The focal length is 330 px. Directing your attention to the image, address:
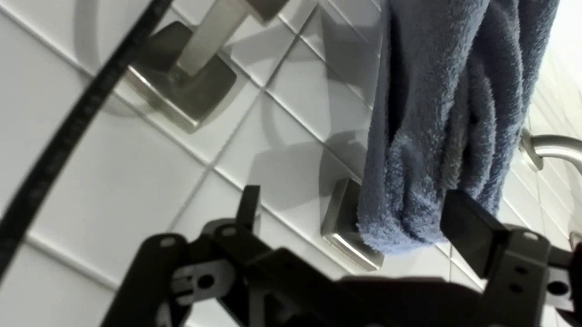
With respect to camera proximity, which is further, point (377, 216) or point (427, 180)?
point (377, 216)

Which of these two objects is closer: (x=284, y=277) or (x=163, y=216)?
(x=284, y=277)

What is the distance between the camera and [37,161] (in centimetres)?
14.3

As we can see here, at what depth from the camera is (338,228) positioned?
0.22 metres

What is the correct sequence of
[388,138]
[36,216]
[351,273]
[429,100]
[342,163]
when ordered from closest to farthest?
[36,216]
[429,100]
[388,138]
[351,273]
[342,163]

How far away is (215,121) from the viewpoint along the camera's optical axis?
206 mm

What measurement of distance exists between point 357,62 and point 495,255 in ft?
0.81

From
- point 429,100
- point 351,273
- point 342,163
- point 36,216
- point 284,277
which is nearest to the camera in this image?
point 284,277

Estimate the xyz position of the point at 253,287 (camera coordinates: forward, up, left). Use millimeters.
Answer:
(92, -34, 11)

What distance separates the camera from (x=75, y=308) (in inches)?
5.38

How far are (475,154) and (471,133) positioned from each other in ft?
0.04

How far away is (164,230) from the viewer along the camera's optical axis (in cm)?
16.7

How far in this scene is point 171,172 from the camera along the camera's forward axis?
0.585ft

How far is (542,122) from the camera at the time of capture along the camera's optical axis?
70.4 cm

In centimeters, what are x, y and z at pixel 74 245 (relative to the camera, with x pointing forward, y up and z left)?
(14.2, -3.5, 9.3)

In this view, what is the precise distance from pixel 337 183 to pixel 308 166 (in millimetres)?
28

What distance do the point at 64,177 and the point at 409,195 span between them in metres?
0.17

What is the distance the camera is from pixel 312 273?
87 mm

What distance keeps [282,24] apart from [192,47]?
0.12m

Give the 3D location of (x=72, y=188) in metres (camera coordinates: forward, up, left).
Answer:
(0.148, -0.011, 0.097)

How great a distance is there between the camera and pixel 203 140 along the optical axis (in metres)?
0.20

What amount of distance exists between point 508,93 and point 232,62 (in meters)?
0.17

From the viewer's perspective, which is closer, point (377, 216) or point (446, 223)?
point (446, 223)
